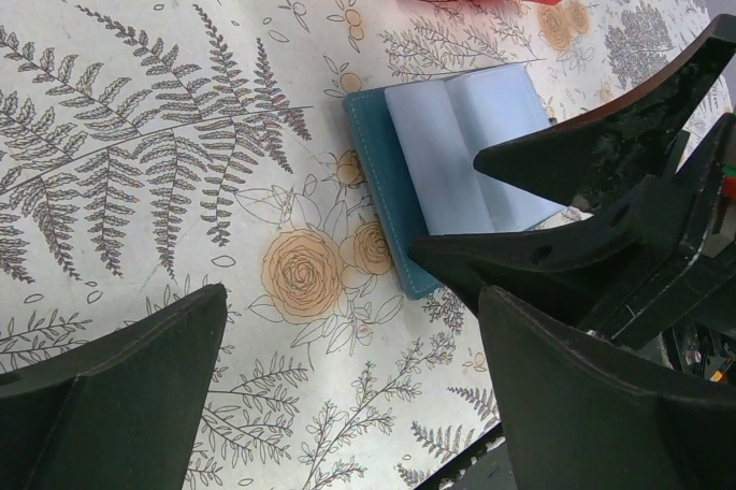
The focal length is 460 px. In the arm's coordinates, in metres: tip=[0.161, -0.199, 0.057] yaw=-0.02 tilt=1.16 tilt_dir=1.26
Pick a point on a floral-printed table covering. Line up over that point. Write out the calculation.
Floral-printed table covering: at (131, 170)
Going straight down, the gripper lands at: (284, 302)
Offset right in the picture ≈ -0.063 m
Offset up in the picture ≈ 0.045 m
Picture right, in the arm's axes = (cos(yaw), sin(yaw)) = (cos(-0.02), sin(-0.02)) = (1.000, -0.020)
Picture up, in the arm's axes = (-sin(yaw), cos(yaw)) = (0.020, 1.000)
Move = offset right · picture right + offset up · picture up = -0.063 · (1.000, -0.020) + 0.045 · (0.020, 1.000) = (-0.062, 0.046) m
Target = tip + move = (0.161, -0.199) + (-0.062, 0.046) = (0.099, -0.153) m
Length of the move = √((-0.062)² + 0.046²) = 0.077 m
Lined up to begin with (within 0.02 m)? 0.077 ≥ 0.02, so no
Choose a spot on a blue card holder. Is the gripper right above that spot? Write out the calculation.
Blue card holder: at (378, 148)
Going straight down, the gripper lands at: (284, 302)
Offset right in the picture ≈ 0.039 m
Offset up in the picture ≈ 0.073 m
Picture right, in the arm's axes = (cos(yaw), sin(yaw)) = (cos(-0.02), sin(-0.02)) = (1.000, -0.020)
Picture up, in the arm's axes = (-sin(yaw), cos(yaw)) = (0.020, 1.000)
Move = offset right · picture right + offset up · picture up = 0.039 · (1.000, -0.020) + 0.073 · (0.020, 1.000) = (0.040, 0.072) m
Target = tip + move = (0.161, -0.199) + (0.040, 0.072) = (0.201, -0.127) m
Length of the move = √(0.040² + 0.072²) = 0.082 m
Lined up (within 0.02 m)? 0.082 ≥ 0.02, so no
